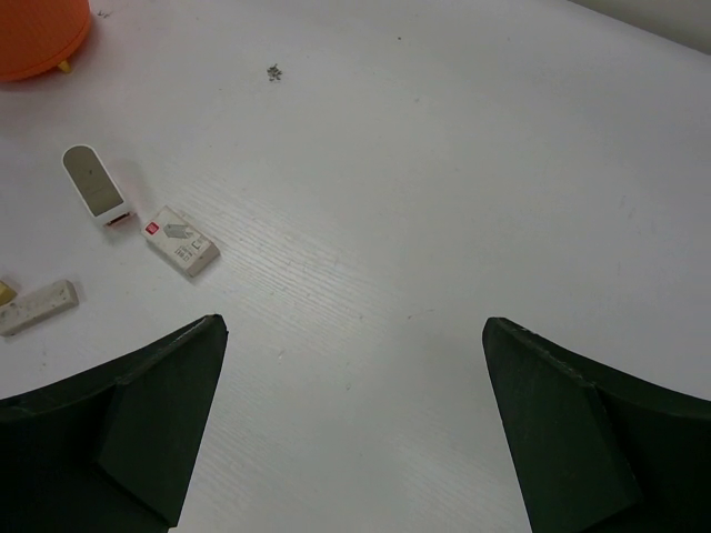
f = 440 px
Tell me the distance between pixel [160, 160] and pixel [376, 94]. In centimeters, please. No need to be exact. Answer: ~20 centimeters.
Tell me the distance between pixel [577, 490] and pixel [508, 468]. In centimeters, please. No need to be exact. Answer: ~23 centimeters.
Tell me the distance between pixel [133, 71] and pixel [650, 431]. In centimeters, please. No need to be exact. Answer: ~49 centimeters.
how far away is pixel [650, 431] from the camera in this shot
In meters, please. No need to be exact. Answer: ~0.06 meters.
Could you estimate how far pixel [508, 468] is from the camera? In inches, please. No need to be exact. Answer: ~11 inches.
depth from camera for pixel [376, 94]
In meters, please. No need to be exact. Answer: ~0.41 meters.
